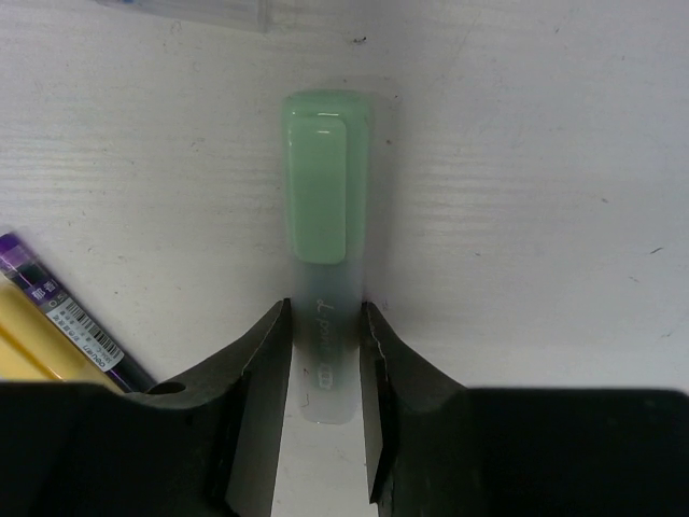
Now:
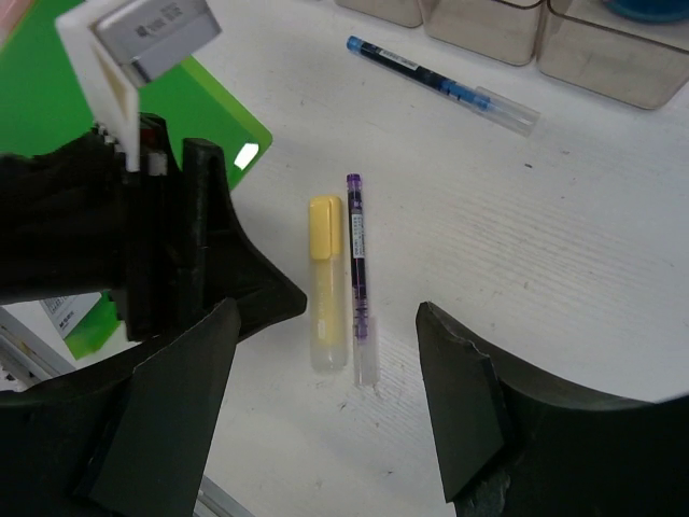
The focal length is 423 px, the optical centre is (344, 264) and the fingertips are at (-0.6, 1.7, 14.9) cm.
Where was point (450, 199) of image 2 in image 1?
[195, 216]
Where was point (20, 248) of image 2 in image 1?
out of view
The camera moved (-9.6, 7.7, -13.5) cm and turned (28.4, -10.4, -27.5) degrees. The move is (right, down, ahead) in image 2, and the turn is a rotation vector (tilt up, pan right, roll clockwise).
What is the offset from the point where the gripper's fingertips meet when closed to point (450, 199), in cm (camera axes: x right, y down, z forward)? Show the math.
In image 1: (195, 216)
Lens distortion: small
Corrected for the turn = (195, 216) rotated by (-28.4, 10.4, 27.5) degrees = (260, 376)
Disparity in x = 260 - 450 = -190 px
Pixels from centre = 260 - 344 = -84 px
Depth = (focal length * move right - pixels from centre * move ahead) / disparity = (423 * (-9.6) - (-84) * (-13.5)) / (-190) = (-4060.8 - 1134) / (-190) = -5194.8 / (-190) = 27.3 cm
Right of the camera = (x - centre x) * depth / focal length = (450 - 344) * 27.3 / 423 = 6.8 cm
Down from the camera = (y - centre y) * depth / focal length = (199 - 264) * 27.3 / 423 = -4.2 cm
Offset = (right, down, depth) - fingertips = (6.8, -4.2, 27.3) - (-0.6, 1.7, 14.9) = (7.4, -5.9, 12.4) cm
Between the fingers? no
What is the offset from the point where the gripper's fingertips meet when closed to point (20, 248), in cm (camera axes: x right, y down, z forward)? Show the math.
In image 1: out of view, so can't triangulate
Depth by eye ≈ 15.6 cm
Right of the camera ≈ -12.1 cm
Down from the camera ≈ -0.6 cm
Offset = (right, down, depth) - fingertips = (-12.1, -0.6, 15.6) - (-0.6, 1.7, 14.9) = (-11.5, -2.3, 0.7) cm
Between the fingers? no
